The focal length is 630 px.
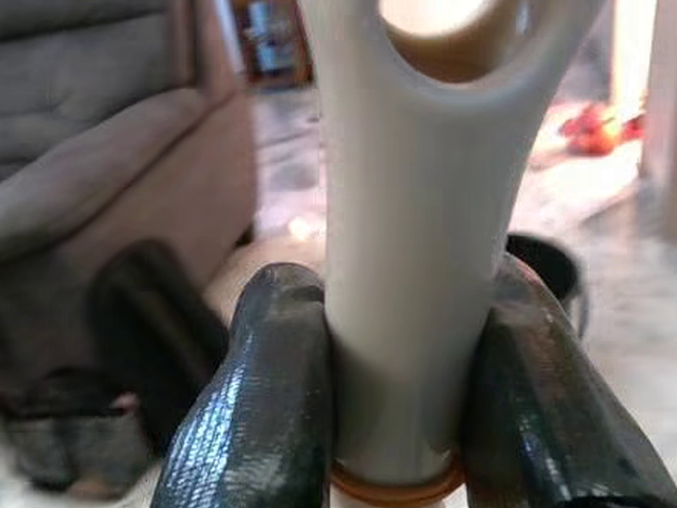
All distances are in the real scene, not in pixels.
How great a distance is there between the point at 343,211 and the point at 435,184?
15 mm

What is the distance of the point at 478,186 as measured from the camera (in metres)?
0.07

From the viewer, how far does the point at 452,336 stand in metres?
0.07

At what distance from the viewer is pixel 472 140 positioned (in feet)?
0.20

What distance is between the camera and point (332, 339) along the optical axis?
3.03 inches

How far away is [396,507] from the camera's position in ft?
0.29

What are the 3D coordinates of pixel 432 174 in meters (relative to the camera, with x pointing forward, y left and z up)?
(0.062, -0.009, 0.008)

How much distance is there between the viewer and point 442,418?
0.08 m

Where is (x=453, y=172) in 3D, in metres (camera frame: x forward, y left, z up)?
(0.062, -0.011, 0.008)

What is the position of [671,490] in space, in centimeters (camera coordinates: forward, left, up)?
(6.7, -3.6, -2.6)

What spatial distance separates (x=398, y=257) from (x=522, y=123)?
0.02 m

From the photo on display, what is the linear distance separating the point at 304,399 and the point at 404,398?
18 millimetres

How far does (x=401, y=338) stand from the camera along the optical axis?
72 millimetres

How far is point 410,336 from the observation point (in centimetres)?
7.2

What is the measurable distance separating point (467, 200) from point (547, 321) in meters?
0.02

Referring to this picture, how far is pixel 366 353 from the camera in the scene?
0.07 m

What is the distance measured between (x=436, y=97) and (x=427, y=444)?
49mm
